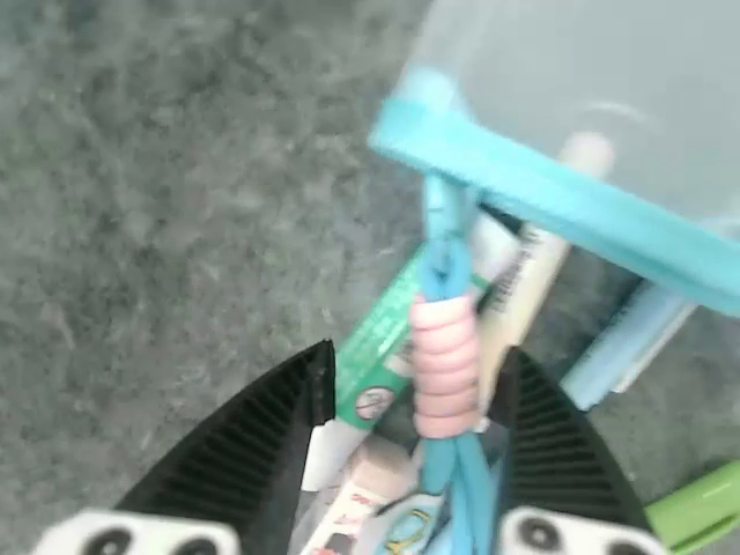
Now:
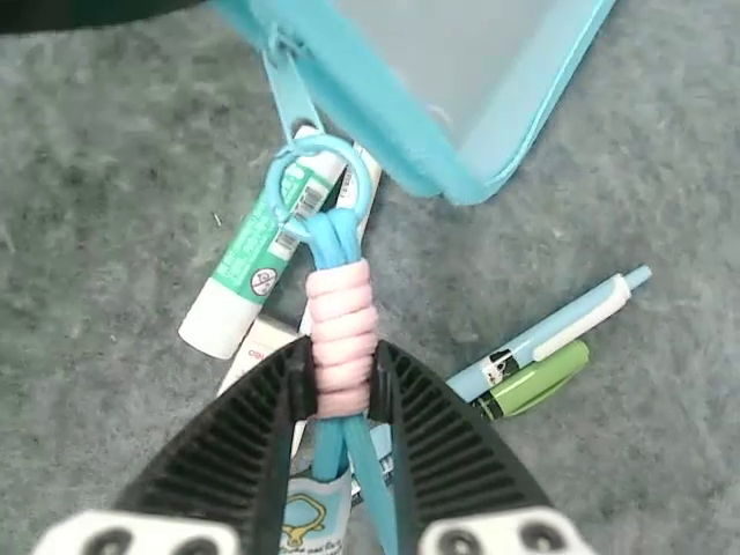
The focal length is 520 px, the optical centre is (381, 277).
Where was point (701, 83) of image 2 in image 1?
out of view
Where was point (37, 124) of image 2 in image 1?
[101, 181]
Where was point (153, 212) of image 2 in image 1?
[246, 302]
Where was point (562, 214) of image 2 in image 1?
out of view
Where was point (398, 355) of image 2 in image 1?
on the gripper
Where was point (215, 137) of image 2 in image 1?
[334, 211]
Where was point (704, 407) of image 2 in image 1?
out of view
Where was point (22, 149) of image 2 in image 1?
[81, 214]
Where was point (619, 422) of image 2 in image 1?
out of view
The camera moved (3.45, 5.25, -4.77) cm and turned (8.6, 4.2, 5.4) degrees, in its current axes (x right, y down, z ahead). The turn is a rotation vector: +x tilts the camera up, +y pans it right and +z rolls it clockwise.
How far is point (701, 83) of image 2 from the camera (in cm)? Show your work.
In image 1: out of view, so can't triangulate
Depth ~ 20.3 cm
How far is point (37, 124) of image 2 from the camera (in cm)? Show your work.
In image 1: (101, 181)
Lens distortion: small
With the camera's turn undone = (101, 181) rotated by (-8.6, -4.2, -5.4) degrees = (49, 287)
Parallax in y = 287 - 124 = 163 px
Pixels from centre = 287 - 277 = 10 px
Depth = (focal length * move down - pixels from centre * move ahead) / parallax = (520 * 5.25 - 10 * (-4.77)) / 163 = (2730 - (-47.7)) / 163 = 2777.7 / 163 = 17.0 cm
